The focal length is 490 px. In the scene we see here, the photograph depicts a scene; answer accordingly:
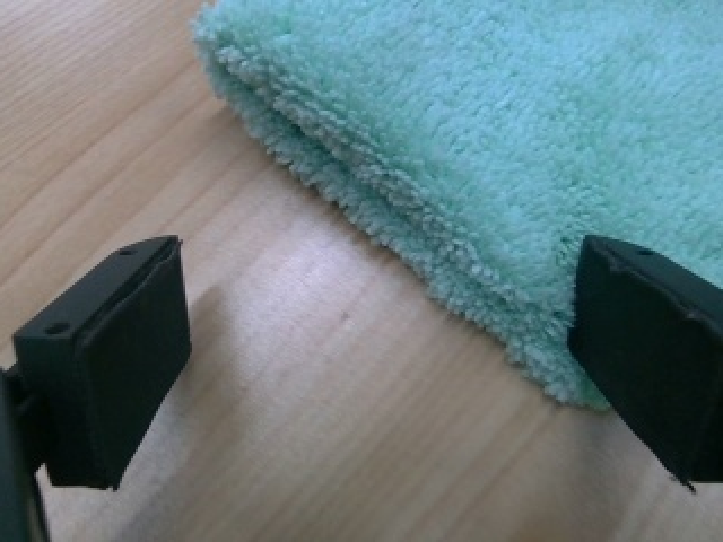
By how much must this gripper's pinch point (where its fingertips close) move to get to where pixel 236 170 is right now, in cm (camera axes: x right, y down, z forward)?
(-3.7, -2.7, 0.7)

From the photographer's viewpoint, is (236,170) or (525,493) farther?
(236,170)

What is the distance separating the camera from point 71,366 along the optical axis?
6.3cm

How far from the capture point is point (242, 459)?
0.320ft

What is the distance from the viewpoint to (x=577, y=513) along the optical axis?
0.315 ft

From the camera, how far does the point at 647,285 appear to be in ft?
0.248

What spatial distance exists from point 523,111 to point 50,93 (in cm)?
11.8

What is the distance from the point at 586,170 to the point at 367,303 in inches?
2.07

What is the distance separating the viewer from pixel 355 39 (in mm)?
98

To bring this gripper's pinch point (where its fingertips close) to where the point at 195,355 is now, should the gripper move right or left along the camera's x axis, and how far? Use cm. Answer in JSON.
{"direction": "left", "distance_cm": 4.2}

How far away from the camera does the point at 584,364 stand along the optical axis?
91mm

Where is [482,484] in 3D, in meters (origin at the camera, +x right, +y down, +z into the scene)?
(0.024, 0.042, 0.097)

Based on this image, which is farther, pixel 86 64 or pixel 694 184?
pixel 86 64

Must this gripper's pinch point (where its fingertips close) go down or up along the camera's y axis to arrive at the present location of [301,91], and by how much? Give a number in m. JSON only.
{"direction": "up", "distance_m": 0.037}

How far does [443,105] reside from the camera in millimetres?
99

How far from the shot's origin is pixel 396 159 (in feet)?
0.308

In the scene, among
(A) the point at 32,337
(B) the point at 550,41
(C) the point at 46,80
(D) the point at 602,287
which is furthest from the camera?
(C) the point at 46,80

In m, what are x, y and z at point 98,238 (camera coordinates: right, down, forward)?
(-0.061, -0.008, 0.112)

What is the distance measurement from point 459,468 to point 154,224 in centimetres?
8.6

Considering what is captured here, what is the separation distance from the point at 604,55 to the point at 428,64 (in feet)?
0.130

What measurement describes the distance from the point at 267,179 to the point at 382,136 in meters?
0.036

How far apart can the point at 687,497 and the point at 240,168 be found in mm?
119

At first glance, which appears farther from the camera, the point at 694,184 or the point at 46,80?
the point at 46,80

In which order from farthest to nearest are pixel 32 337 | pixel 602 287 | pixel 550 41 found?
pixel 550 41
pixel 602 287
pixel 32 337

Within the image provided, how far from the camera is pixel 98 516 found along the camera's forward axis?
93mm

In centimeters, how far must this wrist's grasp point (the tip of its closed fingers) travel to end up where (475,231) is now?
2.6

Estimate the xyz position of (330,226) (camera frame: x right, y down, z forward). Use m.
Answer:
(-0.007, -0.010, 0.115)
